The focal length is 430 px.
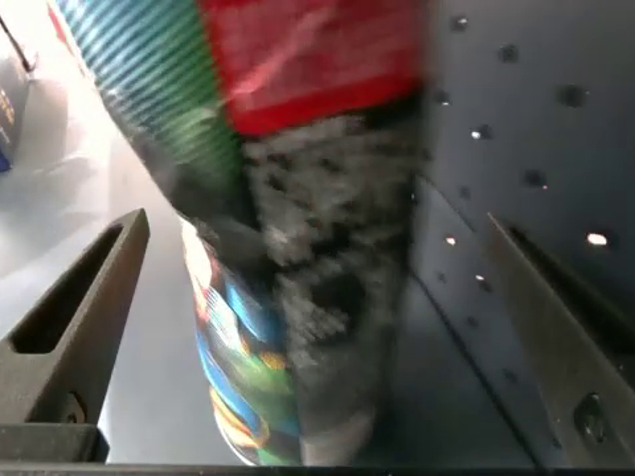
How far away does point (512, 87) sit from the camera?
0.111 m

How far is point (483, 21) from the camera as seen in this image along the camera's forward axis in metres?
0.113

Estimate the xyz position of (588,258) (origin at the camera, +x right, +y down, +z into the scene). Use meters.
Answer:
(0.064, 0.005, 0.108)

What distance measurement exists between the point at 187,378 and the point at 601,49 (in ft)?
0.623

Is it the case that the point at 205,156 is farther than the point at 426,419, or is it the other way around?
the point at 426,419

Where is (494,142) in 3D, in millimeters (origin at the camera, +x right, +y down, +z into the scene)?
(49, -27, 124)

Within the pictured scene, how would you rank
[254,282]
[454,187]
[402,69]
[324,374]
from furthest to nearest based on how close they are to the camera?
[454,187]
[324,374]
[254,282]
[402,69]

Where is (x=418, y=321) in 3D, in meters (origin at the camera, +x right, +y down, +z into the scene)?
(0.046, 0.038, 0.201)

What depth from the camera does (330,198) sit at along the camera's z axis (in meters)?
0.073

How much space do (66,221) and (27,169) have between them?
74mm

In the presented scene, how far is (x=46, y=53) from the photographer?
0.444 meters

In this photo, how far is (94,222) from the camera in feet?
0.881

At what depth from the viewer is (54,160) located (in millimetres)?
312

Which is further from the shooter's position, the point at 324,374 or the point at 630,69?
the point at 324,374

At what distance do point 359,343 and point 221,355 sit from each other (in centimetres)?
3.4

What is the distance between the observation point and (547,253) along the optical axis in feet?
0.369

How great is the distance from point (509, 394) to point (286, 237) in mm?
126

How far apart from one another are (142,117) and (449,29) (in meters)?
0.098

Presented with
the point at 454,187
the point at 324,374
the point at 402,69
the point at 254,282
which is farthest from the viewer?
the point at 454,187

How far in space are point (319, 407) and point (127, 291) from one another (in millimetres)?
58

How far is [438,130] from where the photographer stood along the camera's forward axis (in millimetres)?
148

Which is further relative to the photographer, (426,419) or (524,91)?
(426,419)

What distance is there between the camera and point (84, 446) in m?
0.058
